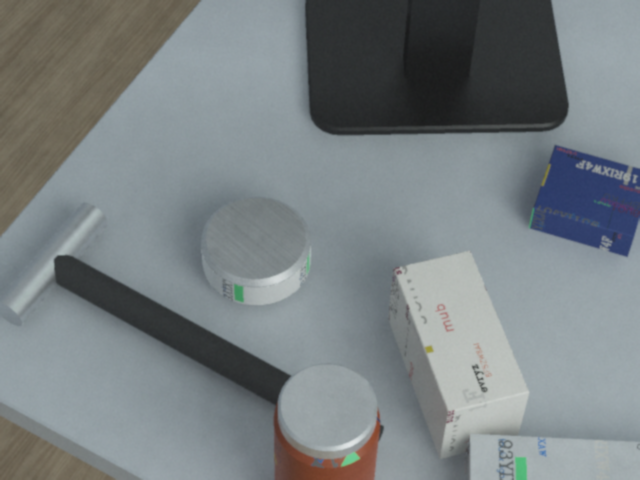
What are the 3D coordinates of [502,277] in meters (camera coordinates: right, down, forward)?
(0.144, 0.030, 1.219)

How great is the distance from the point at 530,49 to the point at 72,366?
1.593ft

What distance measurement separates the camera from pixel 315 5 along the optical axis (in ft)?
4.49

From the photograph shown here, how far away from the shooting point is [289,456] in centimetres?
99.7

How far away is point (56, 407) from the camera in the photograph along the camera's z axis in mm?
1146

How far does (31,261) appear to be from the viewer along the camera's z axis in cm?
119.4

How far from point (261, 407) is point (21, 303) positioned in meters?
0.20

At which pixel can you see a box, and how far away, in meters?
(588, 201), 1.227 meters

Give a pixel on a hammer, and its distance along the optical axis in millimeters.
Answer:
(130, 306), 1169 millimeters

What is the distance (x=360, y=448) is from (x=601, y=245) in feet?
1.10

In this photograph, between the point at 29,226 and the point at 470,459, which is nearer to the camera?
the point at 470,459

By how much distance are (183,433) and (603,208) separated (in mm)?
375

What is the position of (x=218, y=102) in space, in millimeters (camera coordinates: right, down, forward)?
(-86, -117, 1316)

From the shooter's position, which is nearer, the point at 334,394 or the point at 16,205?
the point at 334,394

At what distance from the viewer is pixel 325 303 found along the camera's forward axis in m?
1.20

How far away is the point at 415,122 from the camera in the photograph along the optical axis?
1295mm

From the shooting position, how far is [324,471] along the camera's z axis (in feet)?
3.26

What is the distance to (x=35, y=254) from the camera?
1.22m

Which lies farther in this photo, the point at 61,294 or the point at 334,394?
the point at 61,294
